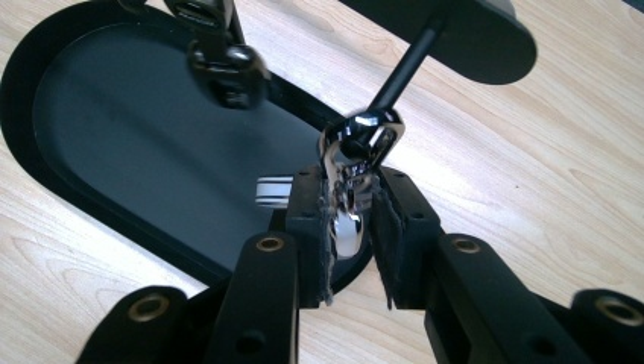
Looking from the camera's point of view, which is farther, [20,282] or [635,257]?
[635,257]

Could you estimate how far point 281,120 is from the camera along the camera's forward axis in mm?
272

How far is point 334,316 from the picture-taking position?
0.257 meters

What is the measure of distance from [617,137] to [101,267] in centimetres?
44.7

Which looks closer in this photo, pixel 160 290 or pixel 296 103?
pixel 160 290

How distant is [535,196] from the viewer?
280mm

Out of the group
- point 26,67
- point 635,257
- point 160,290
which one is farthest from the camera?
point 635,257

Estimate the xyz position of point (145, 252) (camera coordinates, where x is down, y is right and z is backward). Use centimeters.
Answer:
(5.5, -13.7, -25.5)

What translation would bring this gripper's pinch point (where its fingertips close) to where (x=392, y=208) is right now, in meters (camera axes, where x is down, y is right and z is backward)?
(0.000, 0.009, 0.029)

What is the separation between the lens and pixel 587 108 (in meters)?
0.293

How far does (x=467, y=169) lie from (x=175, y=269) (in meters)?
0.250

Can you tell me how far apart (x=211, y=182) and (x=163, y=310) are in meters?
0.215

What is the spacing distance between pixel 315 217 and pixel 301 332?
0.208m

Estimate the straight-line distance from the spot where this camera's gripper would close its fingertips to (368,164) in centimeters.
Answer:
2.6

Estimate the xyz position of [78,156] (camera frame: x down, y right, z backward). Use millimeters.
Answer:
(-20, -191, -258)

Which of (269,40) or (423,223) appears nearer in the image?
(423,223)

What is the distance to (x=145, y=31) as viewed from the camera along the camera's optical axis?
268 millimetres

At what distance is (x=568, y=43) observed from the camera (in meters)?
0.299

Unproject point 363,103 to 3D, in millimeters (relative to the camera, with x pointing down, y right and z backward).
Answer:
(-66, 36, -280)

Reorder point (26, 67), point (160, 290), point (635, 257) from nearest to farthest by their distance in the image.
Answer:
point (160, 290), point (26, 67), point (635, 257)

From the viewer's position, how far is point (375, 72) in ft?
0.932

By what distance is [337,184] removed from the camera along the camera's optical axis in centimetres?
9.1

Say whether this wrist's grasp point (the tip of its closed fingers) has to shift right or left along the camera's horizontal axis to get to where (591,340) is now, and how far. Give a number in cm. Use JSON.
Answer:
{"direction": "right", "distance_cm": 3.7}

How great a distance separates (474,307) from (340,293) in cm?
21.6

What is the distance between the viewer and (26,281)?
0.810 feet

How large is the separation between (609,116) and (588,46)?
0.220 ft

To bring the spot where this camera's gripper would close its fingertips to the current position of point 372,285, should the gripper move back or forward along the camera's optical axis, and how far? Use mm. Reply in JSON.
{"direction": "forward", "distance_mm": 149}
